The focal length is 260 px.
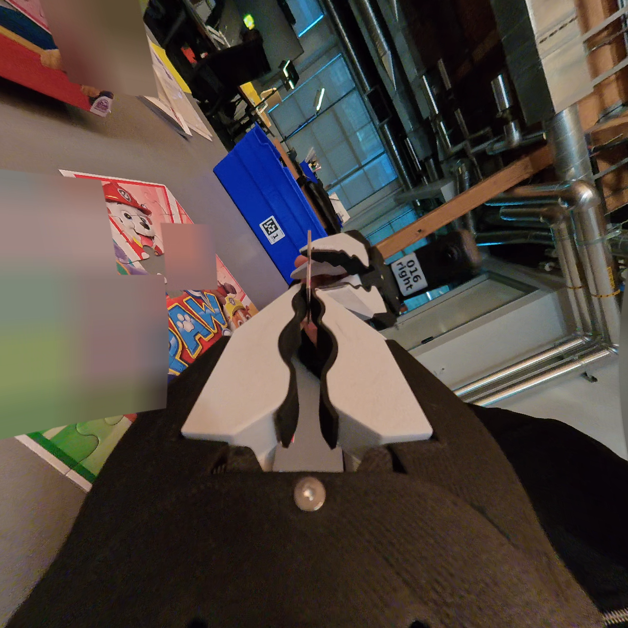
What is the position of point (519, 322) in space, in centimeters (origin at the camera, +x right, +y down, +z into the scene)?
(227.2, 9.2, 291.2)

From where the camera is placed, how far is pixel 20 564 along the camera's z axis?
0.079m

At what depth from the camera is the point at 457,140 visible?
392.5 cm

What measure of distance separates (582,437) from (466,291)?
13.358 feet

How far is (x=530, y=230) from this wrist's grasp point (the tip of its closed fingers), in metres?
3.957

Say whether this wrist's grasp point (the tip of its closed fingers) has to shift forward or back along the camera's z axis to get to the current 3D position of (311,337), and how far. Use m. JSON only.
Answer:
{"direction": "forward", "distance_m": 0.163}

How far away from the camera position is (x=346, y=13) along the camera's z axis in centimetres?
484.2

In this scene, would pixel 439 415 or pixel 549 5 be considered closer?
pixel 439 415

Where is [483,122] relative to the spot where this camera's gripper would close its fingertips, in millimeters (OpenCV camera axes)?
(2185, -2454, 3249)

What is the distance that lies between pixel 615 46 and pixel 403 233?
80.88 inches

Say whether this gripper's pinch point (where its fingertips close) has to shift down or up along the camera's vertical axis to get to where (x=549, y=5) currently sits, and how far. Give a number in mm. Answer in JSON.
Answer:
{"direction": "up", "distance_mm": 2048}

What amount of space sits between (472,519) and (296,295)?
0.095m

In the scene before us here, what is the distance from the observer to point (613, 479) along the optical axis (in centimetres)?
26.3

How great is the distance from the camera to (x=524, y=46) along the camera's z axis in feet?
6.265

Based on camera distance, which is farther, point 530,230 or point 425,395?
point 530,230

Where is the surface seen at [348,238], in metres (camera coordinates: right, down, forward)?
(0.027, -0.061, 0.212)

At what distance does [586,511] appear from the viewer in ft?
0.813

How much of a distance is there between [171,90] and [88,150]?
1.243 feet

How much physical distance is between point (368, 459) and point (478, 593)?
0.99 inches

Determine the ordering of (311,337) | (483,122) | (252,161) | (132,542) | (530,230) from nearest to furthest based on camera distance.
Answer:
(132,542)
(311,337)
(252,161)
(530,230)
(483,122)

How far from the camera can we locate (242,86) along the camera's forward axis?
3.238m

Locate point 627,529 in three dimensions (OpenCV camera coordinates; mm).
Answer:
(274, 189, 231)

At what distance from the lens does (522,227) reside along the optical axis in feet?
10.646

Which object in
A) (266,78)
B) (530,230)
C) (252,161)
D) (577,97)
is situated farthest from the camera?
(266,78)

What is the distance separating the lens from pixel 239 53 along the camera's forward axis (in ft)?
5.692

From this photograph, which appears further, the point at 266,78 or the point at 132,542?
the point at 266,78

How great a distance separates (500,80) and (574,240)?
4.961 feet
